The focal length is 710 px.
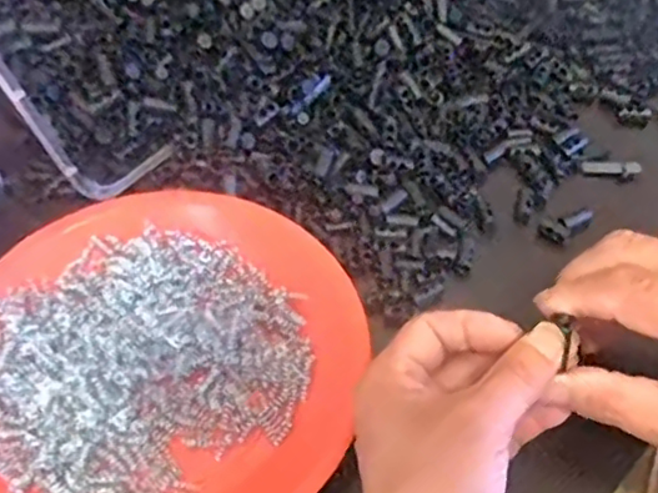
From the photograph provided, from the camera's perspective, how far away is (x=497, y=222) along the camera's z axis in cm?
40.1

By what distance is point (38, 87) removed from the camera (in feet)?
1.35

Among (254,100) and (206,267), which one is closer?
(206,267)

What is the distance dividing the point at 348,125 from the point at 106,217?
144 mm

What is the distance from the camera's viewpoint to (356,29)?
46.0 cm

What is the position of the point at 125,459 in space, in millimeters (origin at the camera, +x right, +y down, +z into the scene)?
(-93, 100, 331)

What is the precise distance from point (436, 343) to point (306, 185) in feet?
0.48

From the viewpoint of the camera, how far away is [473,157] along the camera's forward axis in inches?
16.76

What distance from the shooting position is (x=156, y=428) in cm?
34.0

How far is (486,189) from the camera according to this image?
1.361 ft

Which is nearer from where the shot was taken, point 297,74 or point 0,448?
point 0,448

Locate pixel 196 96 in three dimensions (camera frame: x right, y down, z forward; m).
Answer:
(-0.071, -0.080, 0.430)

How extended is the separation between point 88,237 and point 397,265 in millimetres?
160

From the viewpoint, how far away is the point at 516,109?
0.45 meters

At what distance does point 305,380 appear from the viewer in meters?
0.35

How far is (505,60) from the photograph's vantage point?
0.46 m

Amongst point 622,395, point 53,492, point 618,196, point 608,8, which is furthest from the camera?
point 608,8

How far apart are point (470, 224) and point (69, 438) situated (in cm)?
23.3

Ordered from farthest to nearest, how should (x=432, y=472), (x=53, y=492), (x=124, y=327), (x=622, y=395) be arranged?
(x=124, y=327) > (x=53, y=492) > (x=622, y=395) > (x=432, y=472)

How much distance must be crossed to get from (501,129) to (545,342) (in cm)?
18.8

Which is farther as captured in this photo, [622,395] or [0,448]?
[0,448]

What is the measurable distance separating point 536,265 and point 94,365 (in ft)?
0.76

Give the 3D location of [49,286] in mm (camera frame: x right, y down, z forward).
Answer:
(-137, 23, 376)
